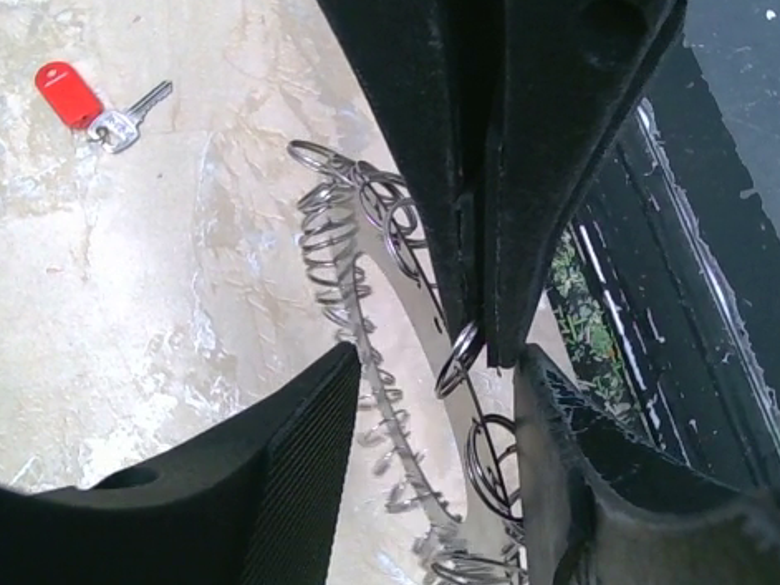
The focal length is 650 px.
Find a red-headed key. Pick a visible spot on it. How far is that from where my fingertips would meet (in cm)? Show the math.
Where the fingertips would meet: pixel (436, 361), depth ≈ 14.8 cm
Red-headed key: pixel (60, 82), depth ≈ 36.8 cm
Forward = object depth - fingertip depth = 36.8 - 14.8 = 22.0 cm
Right of the fingertips ≈ -22.9 cm
Down from the fingertips ≈ -12.3 cm
Total distance = √(forward² + right² + down²) = √(22.0² + (-22.9)² + (-12.3)²) = 34.1 cm
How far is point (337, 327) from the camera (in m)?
0.343
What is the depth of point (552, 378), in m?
0.118
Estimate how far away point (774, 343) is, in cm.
35.5
